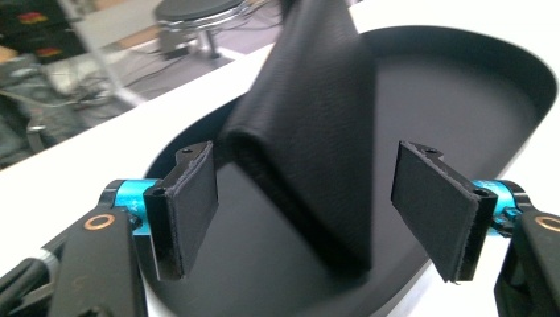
[request] How far away from the viewer does pixel 46,44 sit, in metres?
[reply] 1.99 m.
[request] How far away from the viewer does pixel 329,248 sit, in metres?
[reply] 0.12 m.
[request] How far away from the viewer does pixel 317,245 sit, in metres?
[reply] 0.12 m.
[request] How far away from the viewer does pixel 86,75 sit, in metres?
[reply] 1.77 m.
[request] How far away from the viewer does pixel 36,20 sit, in metres?
[reply] 1.90 m.
